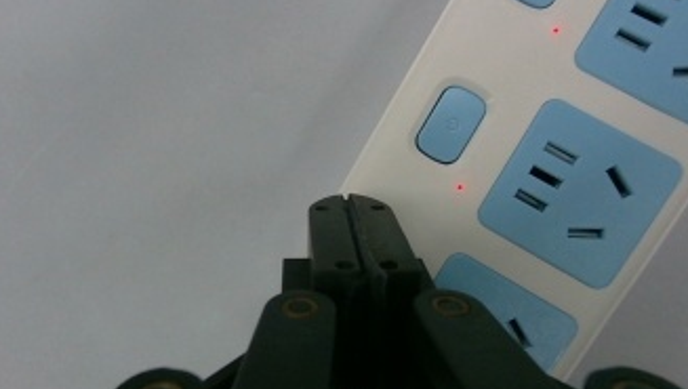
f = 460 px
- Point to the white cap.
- No white cap in view, so I can't say.
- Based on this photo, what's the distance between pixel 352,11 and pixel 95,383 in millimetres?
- About 155 mm.
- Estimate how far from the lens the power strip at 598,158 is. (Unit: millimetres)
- About 111 mm from the camera.
